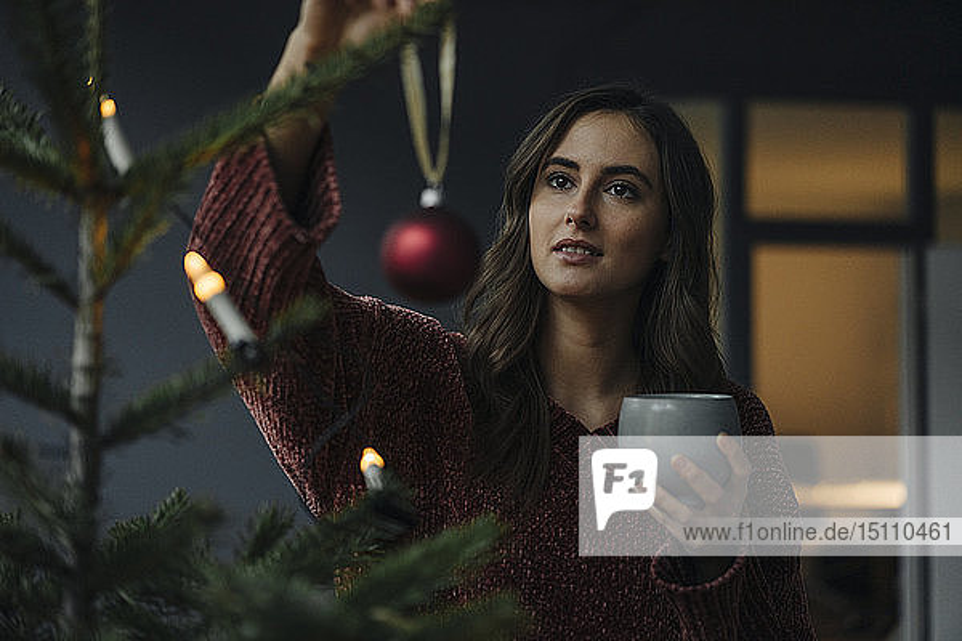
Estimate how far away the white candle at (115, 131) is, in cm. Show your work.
Opposite edges: (101, 98), (126, 173)
Actual size: about 3.8 cm
Apparent size = sqrt((126 - 101)^2 + (173 - 98)^2) = 79 px
Focal length: about 2070 px
Distance = focal length * actual size / apparent size = 2070 * 3.8 / 79 = 99.6 cm
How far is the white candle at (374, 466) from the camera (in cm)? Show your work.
Opposite edges: (372, 448), (372, 490)
Actual size: about 2.4 cm
Apparent size = 490 - 448 = 42 px
Distance = focal length * actual size / apparent size = 2070 * 2.4 / 42 = 118.3 cm
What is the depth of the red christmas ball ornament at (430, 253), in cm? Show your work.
Opposite edges: (465, 219), (396, 291)
Actual size: about 6.8 cm
Apparent size = sqrt((465 - 396)^2 + (291 - 219)^2) = 100 px
Distance = focal length * actual size / apparent size = 2070 * 6.8 / 100 = 140.8 cm
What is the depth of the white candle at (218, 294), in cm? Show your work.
Opposite edges: (189, 250), (242, 345)
Actual size: about 6.0 cm
Apparent size = sqrt((242 - 189)^2 + (345 - 250)^2) = 109 px
Distance = focal length * actual size / apparent size = 2070 * 6.0 / 109 = 113.9 cm
